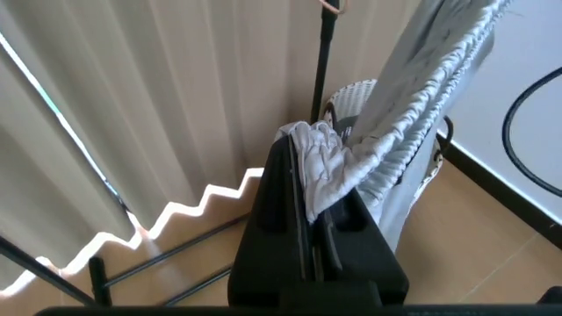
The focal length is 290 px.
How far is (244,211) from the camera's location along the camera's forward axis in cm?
116.5

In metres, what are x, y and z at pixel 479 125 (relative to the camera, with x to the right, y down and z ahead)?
(0.900, -0.142, 1.266)

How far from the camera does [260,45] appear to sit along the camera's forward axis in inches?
32.02

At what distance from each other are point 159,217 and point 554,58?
1.493m

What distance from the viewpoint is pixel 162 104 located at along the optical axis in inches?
30.40

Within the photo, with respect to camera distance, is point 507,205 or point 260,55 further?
point 507,205

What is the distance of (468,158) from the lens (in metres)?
1.342

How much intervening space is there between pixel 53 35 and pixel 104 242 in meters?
0.753

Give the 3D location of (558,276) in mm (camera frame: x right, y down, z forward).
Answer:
(1031, 438, 1044)

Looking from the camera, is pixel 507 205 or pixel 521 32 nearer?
pixel 521 32

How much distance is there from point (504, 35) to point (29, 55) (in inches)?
56.33

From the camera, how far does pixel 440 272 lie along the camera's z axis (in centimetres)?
103.2

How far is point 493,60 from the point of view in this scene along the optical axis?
1115mm

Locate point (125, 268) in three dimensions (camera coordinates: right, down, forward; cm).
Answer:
(-53.4, 39.3, 100.6)

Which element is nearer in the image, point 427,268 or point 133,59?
point 133,59

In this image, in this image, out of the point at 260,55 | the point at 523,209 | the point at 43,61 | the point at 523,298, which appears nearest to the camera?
the point at 43,61

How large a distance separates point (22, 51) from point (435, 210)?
4.562 feet

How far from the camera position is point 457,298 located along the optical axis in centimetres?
96.9

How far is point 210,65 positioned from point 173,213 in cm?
64.1

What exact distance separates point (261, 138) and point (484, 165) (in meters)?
1.037

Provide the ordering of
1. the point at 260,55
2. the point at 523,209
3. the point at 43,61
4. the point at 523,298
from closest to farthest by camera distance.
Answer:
the point at 43,61
the point at 260,55
the point at 523,298
the point at 523,209

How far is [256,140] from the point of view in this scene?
108.9 centimetres

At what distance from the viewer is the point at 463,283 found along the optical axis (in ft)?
3.312
